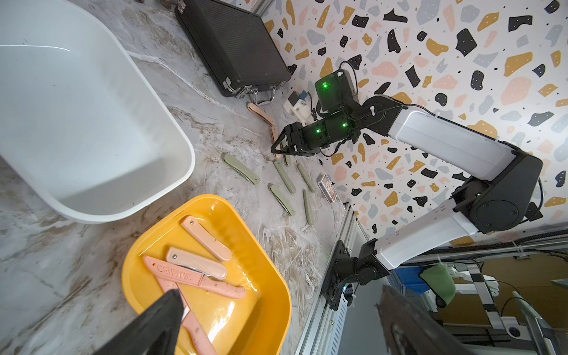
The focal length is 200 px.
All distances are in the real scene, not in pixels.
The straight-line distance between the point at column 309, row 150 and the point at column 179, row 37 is 36.4 cm.
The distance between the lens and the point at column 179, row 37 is 43.2 cm.
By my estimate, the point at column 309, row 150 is 46.2 cm from the camera.
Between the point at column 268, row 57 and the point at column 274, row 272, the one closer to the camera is the point at column 274, row 272.
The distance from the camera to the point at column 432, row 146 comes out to 35.8 cm.
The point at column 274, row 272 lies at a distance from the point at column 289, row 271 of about 11.9 cm.
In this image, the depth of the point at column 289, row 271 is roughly 44.6 cm.
